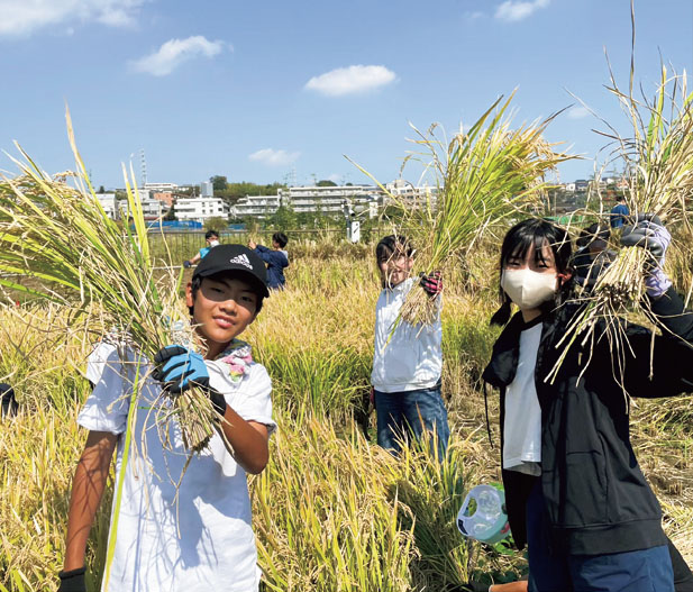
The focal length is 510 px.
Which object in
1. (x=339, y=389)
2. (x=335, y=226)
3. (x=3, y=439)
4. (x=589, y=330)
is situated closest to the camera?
(x=589, y=330)

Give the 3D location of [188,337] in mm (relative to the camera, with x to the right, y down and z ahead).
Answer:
(-388, 102, 1251)

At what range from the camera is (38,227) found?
122 cm

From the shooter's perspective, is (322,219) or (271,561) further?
(322,219)

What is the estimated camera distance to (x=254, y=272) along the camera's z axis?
1340 millimetres

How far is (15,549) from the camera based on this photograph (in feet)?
5.57

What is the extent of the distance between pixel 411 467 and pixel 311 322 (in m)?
2.61

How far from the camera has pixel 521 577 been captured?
2.19 m

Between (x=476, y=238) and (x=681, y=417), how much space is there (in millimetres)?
2438

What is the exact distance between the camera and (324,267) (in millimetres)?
9039

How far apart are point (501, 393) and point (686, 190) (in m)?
0.79

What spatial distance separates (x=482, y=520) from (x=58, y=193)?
1.83 metres

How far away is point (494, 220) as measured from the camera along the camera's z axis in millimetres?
2582

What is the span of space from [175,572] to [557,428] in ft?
3.39

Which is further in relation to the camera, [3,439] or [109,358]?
[3,439]

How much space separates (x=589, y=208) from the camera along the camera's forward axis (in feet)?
5.01

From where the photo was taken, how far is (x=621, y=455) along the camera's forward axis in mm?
1346

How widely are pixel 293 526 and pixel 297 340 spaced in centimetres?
238

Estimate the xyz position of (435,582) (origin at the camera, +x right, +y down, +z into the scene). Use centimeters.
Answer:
(37, 118, 211)

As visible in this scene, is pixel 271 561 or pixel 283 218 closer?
pixel 271 561

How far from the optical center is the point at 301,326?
4.63 meters

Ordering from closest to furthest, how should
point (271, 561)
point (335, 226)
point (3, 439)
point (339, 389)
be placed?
point (271, 561) → point (3, 439) → point (339, 389) → point (335, 226)

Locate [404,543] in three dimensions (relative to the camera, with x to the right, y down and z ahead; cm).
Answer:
(24, 100, 208)
